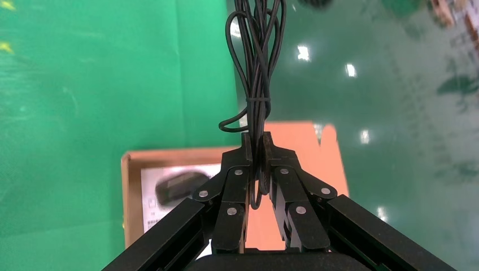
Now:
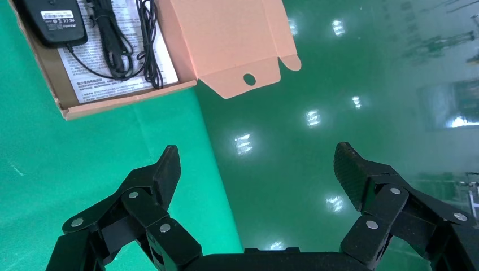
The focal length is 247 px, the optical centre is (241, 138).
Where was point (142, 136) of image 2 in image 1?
out of view
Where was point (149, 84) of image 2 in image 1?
out of view
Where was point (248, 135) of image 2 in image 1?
out of view
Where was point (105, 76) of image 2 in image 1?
out of view
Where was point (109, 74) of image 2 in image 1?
out of view
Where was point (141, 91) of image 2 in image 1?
out of view
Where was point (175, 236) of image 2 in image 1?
on the gripper
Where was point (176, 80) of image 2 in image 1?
out of view
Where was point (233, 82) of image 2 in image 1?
out of view
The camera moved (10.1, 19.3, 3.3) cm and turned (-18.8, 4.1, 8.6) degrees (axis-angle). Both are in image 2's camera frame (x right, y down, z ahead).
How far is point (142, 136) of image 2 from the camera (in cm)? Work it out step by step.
Same point in image 1: out of view, so can't triangulate
Estimated depth ≈ 36.5 cm
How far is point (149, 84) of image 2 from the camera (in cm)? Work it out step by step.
Same point in image 1: out of view, so can't triangulate
Estimated depth ≈ 36.3 cm
